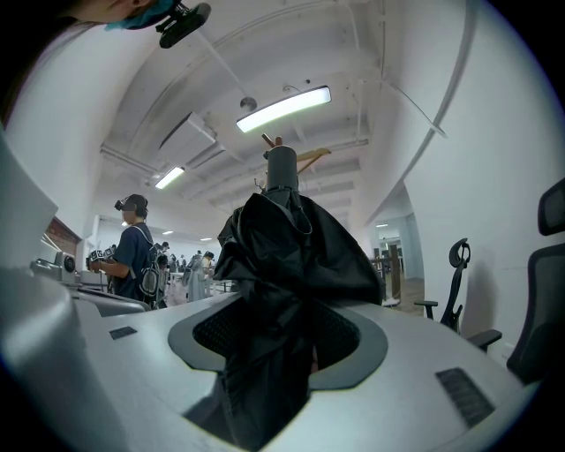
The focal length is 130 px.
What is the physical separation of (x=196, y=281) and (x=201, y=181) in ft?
8.66

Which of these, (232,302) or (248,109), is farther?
(248,109)

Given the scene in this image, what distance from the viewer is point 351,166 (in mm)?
3347

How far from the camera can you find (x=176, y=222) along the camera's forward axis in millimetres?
3510

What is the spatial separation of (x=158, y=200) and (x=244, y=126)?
3.62 metres

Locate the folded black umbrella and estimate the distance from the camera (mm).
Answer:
(282, 266), 88 mm

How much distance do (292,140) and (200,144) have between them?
1.74 meters

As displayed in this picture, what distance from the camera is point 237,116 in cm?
171.5

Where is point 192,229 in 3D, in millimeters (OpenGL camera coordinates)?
(-2928, -112, -3873)

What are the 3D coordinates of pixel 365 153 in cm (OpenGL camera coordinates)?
(202.0, 174.8, -267.8)

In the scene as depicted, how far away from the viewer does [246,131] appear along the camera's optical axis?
61.48 inches

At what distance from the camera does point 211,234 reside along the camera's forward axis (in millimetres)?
4319

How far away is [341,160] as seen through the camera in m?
3.18

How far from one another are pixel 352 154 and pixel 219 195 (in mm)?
4063

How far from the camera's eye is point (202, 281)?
9.640 ft

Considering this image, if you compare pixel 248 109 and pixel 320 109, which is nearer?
pixel 248 109

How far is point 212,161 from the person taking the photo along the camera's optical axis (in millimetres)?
2719

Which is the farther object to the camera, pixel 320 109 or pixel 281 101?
pixel 320 109
